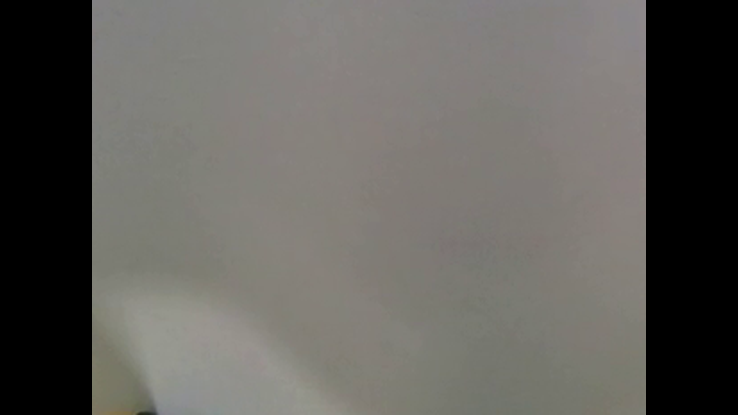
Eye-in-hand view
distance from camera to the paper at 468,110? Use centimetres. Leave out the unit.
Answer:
7.2
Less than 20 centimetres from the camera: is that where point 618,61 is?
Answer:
yes
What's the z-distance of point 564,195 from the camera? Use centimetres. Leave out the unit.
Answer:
7.5
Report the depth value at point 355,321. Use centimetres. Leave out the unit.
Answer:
8.6
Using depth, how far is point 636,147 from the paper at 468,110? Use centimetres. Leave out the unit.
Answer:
1.8
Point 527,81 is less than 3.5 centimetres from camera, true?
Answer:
no
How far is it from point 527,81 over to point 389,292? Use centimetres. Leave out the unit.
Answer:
3.0
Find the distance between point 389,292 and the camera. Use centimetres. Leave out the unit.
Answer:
8.3
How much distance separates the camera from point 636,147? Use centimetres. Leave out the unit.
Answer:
7.1
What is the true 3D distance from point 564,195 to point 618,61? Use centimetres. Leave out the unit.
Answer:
1.6
